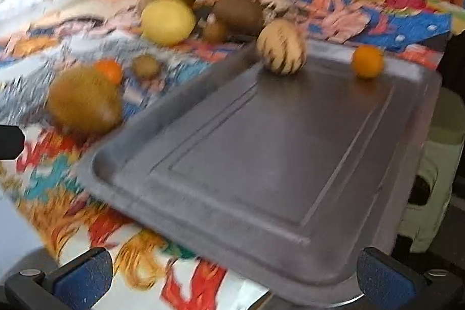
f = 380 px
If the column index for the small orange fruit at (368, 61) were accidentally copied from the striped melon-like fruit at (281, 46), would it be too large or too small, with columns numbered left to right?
too small
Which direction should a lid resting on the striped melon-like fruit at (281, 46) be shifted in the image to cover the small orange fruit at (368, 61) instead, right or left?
right
